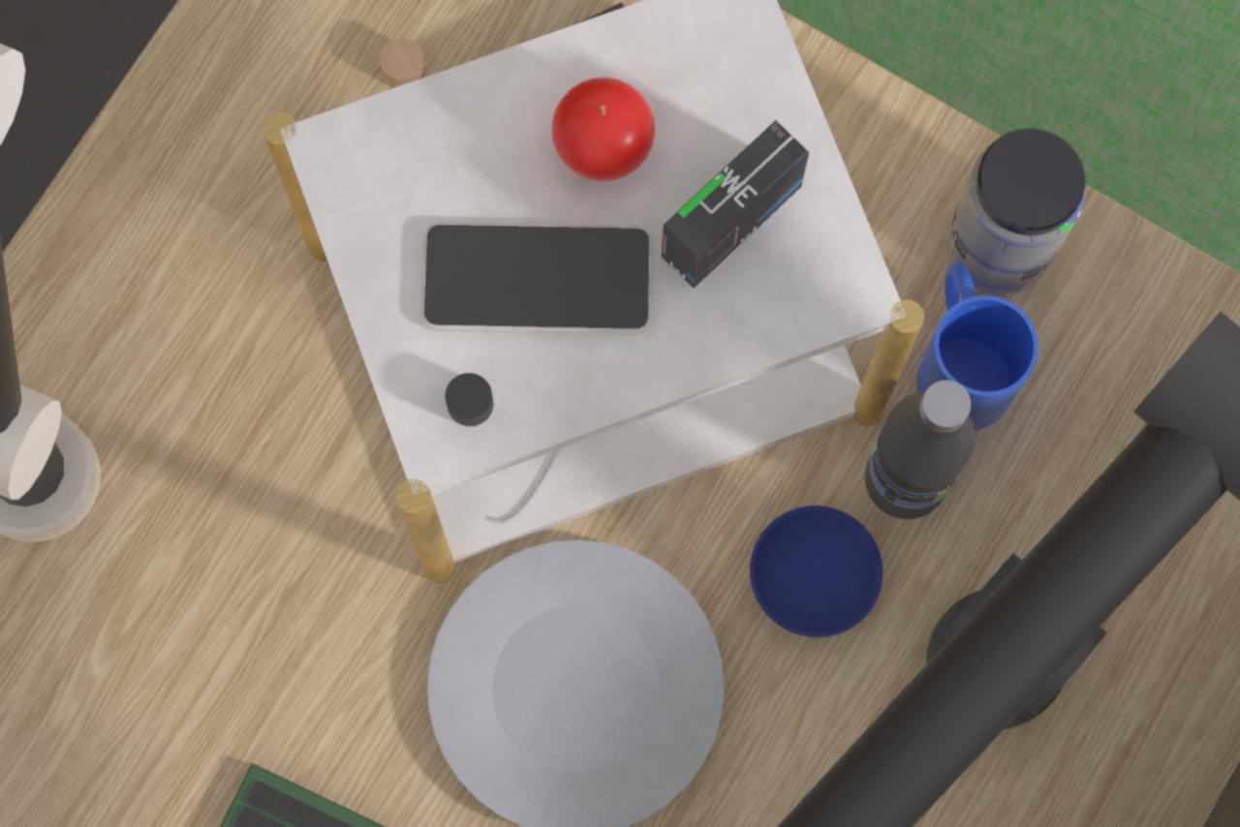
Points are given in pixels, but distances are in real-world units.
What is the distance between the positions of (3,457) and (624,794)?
1.566 ft

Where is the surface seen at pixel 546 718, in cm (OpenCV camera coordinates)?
(-5.1, 21.1, 185.0)

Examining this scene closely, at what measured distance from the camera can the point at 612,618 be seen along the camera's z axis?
1866 millimetres

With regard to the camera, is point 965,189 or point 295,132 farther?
point 965,189

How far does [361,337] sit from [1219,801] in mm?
677

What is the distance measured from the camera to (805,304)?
64.94 inches

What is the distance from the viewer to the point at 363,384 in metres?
1.907

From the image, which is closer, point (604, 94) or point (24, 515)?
point (604, 94)

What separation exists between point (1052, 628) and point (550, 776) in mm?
496

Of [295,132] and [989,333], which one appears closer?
[295,132]

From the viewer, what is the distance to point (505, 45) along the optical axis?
196.5 centimetres

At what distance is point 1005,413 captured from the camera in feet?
6.246

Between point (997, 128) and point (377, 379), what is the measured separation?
1201mm

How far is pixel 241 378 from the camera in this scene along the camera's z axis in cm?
190.8

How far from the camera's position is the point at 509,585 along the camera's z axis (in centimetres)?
186.1

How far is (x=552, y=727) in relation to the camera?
1.849 metres

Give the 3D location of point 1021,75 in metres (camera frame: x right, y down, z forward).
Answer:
(0.380, -0.320, 2.532)
